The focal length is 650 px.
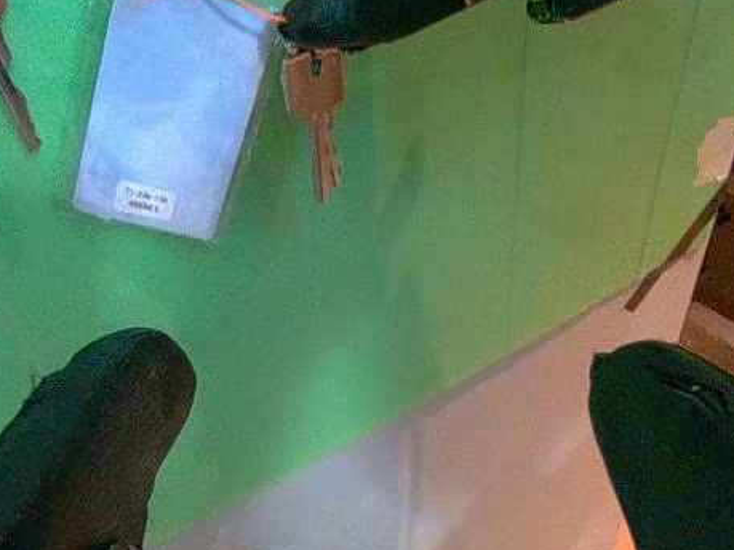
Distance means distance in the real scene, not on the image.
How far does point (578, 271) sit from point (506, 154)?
0.413 feet

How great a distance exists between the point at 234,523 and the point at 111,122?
0.242 m

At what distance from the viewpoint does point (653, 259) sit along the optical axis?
46.4 cm

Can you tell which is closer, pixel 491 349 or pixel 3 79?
pixel 3 79

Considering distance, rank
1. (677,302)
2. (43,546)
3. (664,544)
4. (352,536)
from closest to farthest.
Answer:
1. (43,546)
2. (664,544)
3. (352,536)
4. (677,302)

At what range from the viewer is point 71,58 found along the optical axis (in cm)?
19.3

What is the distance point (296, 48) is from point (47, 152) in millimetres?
85

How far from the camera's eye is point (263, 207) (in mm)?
254

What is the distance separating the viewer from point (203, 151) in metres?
0.222

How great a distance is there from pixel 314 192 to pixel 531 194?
0.134 metres

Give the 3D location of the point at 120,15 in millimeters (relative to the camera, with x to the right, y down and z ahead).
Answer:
(-72, -76, 190)

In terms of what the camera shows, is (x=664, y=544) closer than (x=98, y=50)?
Yes

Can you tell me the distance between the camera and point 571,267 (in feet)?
1.329

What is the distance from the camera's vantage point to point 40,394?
0.076m

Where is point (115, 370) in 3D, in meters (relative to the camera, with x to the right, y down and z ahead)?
(-0.032, 0.012, 0.080)

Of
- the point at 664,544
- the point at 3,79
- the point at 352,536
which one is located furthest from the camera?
the point at 352,536

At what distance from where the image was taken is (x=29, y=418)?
2.77 inches

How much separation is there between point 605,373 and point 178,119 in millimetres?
164

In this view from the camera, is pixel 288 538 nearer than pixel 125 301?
No

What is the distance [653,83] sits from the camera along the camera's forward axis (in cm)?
35.8

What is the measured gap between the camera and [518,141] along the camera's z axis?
320 millimetres

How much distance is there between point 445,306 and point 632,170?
139 mm

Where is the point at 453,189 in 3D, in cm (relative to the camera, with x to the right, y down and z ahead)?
(4.0, -4.0, 31.1)
